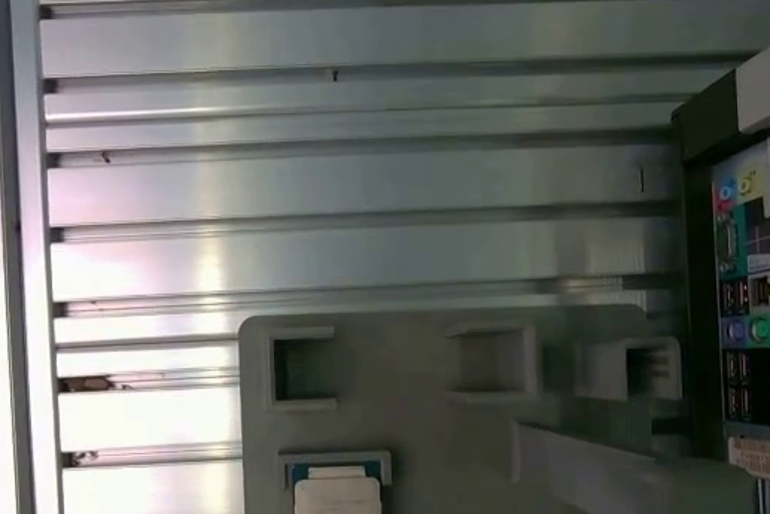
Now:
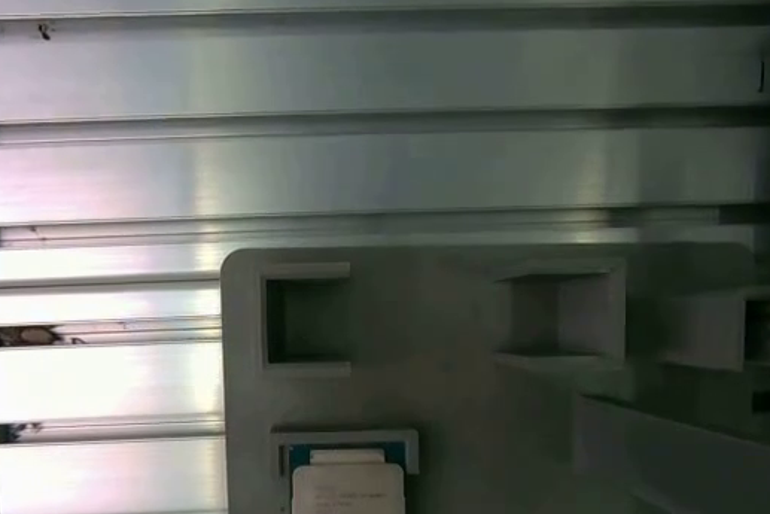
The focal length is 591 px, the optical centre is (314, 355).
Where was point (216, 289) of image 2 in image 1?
[234, 346]
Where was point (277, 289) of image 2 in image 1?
[281, 346]
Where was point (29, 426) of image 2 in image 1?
[87, 455]
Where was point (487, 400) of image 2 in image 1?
[444, 427]
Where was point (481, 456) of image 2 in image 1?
[441, 472]
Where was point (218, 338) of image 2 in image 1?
[236, 384]
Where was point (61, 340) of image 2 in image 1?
[114, 386]
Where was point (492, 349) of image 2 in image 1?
[446, 388]
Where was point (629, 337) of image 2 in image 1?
[552, 377]
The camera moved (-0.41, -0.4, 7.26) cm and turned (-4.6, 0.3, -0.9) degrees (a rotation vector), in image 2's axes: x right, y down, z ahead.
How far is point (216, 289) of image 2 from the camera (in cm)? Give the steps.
Match in image 1: (234, 346)
Lens distortion: small
Corrected for the turn = (234, 346) rotated by (4.6, -0.3, 0.9) degrees = (231, 297)
Parallax in x = 231 - 216 = 15 px
Pixels from centre = 231 - 314 = -83 px
Depth = (focal length × move right - pixels from centre × move ahead) / parallax = (591 × (-0.41) - (-83) × 7.26) / 15 = (-242.31 - (-602.58)) / 15 = 360.27 / 15 = 24.0 cm
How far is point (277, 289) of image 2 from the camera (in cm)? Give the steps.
Match in image 1: (281, 346)
Lens distortion: small
Corrected for the turn = (281, 346) rotated by (4.6, -0.3, 0.9) degrees = (278, 298)
Parallax in y = 298 - 289 = 9 px, too small to triangulate
Estimated depth ≈ 21.8 cm
